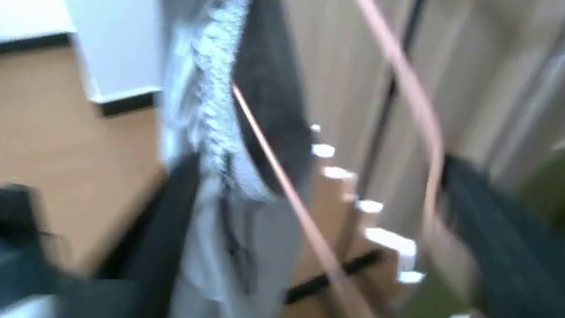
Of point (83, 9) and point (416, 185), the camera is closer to point (416, 185).
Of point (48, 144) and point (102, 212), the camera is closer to point (102, 212).
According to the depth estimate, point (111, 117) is 1.80 m from the camera.
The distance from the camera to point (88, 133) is 1.73 m.
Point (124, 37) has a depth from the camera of 1.78 m.
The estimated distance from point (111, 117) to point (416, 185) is 1.43 m.
